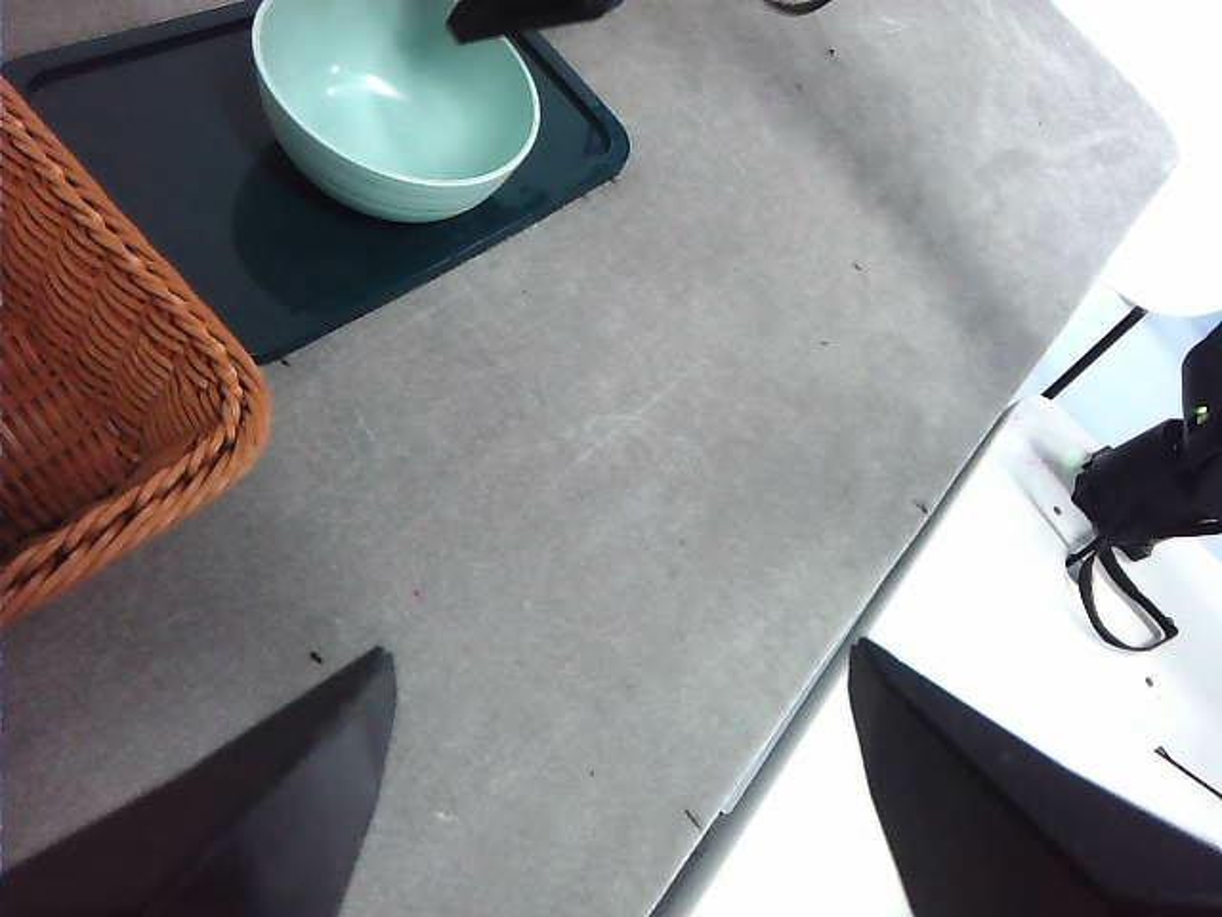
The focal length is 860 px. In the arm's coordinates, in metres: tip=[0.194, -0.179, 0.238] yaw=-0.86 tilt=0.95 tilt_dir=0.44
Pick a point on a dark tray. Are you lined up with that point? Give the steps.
Dark tray: at (155, 106)
Where the gripper would land, going straight down: (405, 858)
Gap right in the picture ≈ -0.148 m
Gap up in the picture ≈ 0.292 m
Picture right, in the arm's axes = (cos(yaw), sin(yaw)) = (cos(-0.86), sin(-0.86)) = (0.652, -0.758)
Picture up, in the arm's axes = (-sin(yaw), cos(yaw)) = (0.758, 0.652)
Move = gap right · picture right + gap up · picture up = -0.148 · (0.652, -0.758) + 0.292 · (0.758, 0.652) = (0.125, 0.303) m
New position = tip + move = (0.194, -0.179) + (0.125, 0.303) = (0.319, 0.124) m
Distance to move = √(0.125² + 0.303²) = 0.328 m
Lined up (within 0.02 m)? 0.328 ≥ 0.02, so no
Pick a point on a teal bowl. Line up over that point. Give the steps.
Teal bowl: at (409, 123)
Where the gripper would land, going straight down: (405, 858)
Gap right in the picture ≈ -0.043 m
Gap up in the picture ≈ 0.330 m
Picture right, in the arm's axes = (cos(yaw), sin(yaw)) = (cos(-0.86), sin(-0.86)) = (0.652, -0.758)
Picture up, in the arm's axes = (-sin(yaw), cos(yaw)) = (0.758, 0.652)
Move = gap right · picture right + gap up · picture up = -0.043 · (0.652, -0.758) + 0.330 · (0.758, 0.652) = (0.222, 0.248) m
New position = tip + move = (0.194, -0.179) + (0.222, 0.248) = (0.416, 0.069) m
Distance to move = √(0.222² + 0.248²) = 0.333 m
Lined up before moving (within 0.02 m)? 0.333 ≥ 0.02, so no
